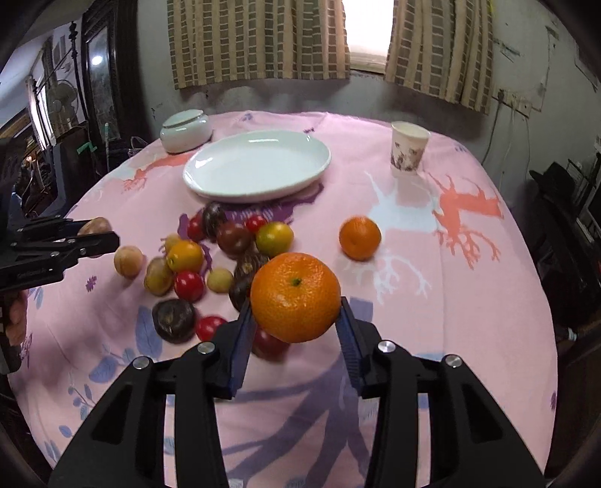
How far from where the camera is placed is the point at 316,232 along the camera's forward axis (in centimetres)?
28.2

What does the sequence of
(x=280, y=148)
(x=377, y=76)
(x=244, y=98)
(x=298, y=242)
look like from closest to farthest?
(x=298, y=242) < (x=280, y=148) < (x=377, y=76) < (x=244, y=98)

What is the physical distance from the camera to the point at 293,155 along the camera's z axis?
16.29 inches

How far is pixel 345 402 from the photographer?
0.151 metres

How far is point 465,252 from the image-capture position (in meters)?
0.235

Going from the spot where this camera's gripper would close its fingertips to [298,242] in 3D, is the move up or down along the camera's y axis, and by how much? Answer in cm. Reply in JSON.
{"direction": "up", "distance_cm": 3.9}

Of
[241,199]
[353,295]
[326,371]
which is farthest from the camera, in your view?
[241,199]

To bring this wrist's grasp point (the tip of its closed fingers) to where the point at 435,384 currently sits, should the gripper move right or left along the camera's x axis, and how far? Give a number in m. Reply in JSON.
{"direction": "right", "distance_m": 0.046}

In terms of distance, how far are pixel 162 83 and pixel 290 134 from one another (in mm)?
1262

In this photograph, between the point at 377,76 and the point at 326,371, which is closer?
the point at 326,371

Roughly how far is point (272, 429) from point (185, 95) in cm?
150.3

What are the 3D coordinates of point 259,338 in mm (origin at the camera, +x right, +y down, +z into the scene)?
(-29, 70, 163)

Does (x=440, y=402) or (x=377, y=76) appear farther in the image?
(x=377, y=76)

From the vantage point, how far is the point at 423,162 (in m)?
0.400

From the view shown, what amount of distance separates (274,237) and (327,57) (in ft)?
2.878

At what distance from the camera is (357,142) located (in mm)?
450

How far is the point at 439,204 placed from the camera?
0.303m

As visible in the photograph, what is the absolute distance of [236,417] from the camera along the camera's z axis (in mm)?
143

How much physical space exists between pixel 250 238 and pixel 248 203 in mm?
93

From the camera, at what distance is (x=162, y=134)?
0.453 metres

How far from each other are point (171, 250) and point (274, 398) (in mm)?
176

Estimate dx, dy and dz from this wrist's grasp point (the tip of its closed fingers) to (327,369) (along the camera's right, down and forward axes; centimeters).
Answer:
(2.4, 6.7, 4.3)

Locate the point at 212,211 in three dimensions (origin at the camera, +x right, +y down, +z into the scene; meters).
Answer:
(-0.101, -0.040, 0.261)

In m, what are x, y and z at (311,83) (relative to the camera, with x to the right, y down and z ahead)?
(0.066, -0.744, 0.874)

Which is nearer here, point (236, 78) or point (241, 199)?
point (241, 199)

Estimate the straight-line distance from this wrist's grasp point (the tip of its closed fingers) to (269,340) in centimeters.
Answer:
5.2

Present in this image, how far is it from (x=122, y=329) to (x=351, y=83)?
3.664 ft
